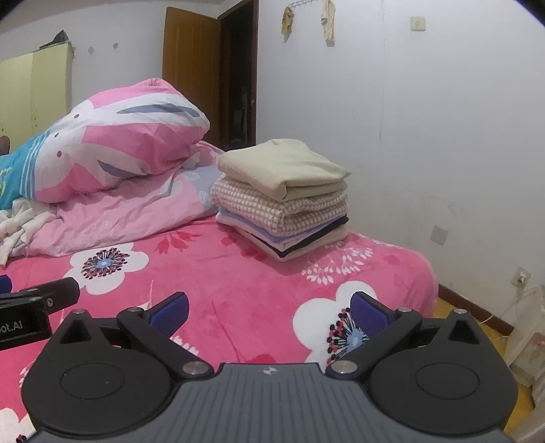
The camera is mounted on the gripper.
How far is the white wall at [442, 119] located from the point at [165, 88]?
Answer: 120.8 cm.
The white wall at [442, 119] or the point at [279, 155]: which one is nearer the camera?
Answer: The point at [279, 155].
In this image, which is closer: the point at [165, 88] or the point at [239, 42]?
Answer: The point at [165, 88].
Work out how much farther the point at [107, 159] lies from the camera than the point at [264, 190] does.
Answer: 17.8 cm.
State how much farther from the camera the point at [209, 227] is than the point at [313, 212].
Answer: 18.2 cm.
What's the spatial distance between the point at [209, 227] and the point at [313, 212]?
Answer: 32.5 cm.
